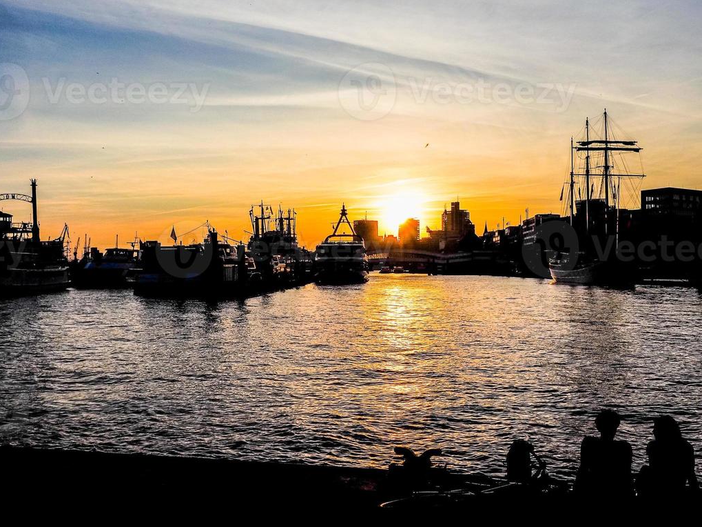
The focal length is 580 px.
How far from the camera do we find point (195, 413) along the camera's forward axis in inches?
845

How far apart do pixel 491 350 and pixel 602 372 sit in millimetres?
8428

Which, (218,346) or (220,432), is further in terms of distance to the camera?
(218,346)

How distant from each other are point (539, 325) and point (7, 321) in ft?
165

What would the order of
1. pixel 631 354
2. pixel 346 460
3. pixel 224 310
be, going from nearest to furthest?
pixel 346 460 < pixel 631 354 < pixel 224 310

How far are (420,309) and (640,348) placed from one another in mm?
36293

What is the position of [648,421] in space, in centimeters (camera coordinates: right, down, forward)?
(1040, 550, 2006)

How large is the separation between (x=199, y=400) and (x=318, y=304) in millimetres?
55047

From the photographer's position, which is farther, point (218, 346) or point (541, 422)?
point (218, 346)

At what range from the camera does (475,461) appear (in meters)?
15.8

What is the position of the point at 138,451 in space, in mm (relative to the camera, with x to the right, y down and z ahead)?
(-6210, 5500, 16995)

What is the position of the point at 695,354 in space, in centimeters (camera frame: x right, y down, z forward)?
(2082, 548, 3472)

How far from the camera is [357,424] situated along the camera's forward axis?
19.6 m

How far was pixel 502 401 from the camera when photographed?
22.9 metres

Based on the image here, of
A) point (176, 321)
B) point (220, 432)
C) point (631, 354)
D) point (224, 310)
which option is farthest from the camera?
point (224, 310)

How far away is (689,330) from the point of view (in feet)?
151

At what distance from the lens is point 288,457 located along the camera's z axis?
16.2 meters

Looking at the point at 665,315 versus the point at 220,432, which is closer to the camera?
the point at 220,432

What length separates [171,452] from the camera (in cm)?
1676

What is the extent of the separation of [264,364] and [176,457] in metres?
21.6

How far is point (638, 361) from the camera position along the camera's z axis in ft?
106

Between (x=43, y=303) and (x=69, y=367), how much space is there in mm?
54598

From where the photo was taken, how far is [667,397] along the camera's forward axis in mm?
23712
